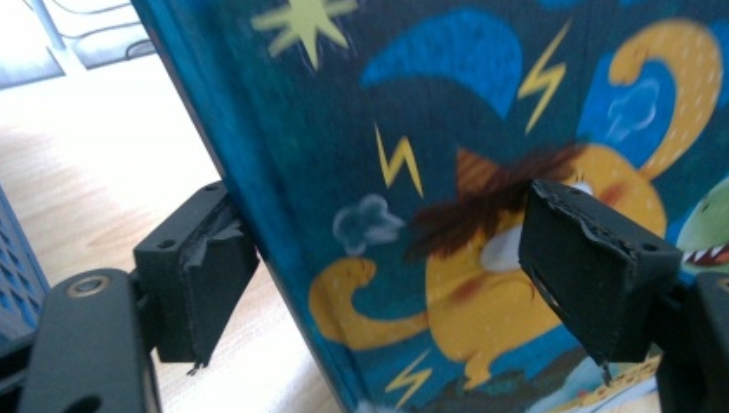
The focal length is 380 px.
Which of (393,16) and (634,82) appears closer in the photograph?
(393,16)

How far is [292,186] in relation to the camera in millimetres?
81

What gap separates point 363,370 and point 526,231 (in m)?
0.063

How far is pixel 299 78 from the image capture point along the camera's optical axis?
7.4 cm

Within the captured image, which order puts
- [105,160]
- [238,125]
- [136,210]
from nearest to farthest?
[238,125], [136,210], [105,160]

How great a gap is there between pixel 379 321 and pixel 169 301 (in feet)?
0.175

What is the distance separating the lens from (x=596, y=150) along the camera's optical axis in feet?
0.330

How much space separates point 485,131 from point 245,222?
6.0 cm

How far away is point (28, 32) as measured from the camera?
5.096 feet

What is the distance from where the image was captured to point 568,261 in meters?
0.084

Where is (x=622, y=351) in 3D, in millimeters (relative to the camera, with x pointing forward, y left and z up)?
(75, -52, -29)

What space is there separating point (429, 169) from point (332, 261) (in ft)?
0.105

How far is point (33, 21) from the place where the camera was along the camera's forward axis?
1535 millimetres

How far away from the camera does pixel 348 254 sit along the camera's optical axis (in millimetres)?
91

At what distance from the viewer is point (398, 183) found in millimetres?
88

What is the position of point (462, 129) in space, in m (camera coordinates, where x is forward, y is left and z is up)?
(0.087, -0.023, 0.018)

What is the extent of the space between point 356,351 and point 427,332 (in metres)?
0.023

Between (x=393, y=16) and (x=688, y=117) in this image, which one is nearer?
(x=393, y=16)

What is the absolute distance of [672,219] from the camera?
0.411ft

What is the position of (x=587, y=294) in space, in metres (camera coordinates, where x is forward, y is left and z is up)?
(0.080, -0.048, -0.019)

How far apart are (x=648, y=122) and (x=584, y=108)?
0.023 meters

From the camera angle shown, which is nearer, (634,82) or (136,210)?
(634,82)

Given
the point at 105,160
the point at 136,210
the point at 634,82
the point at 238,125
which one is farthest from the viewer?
the point at 105,160
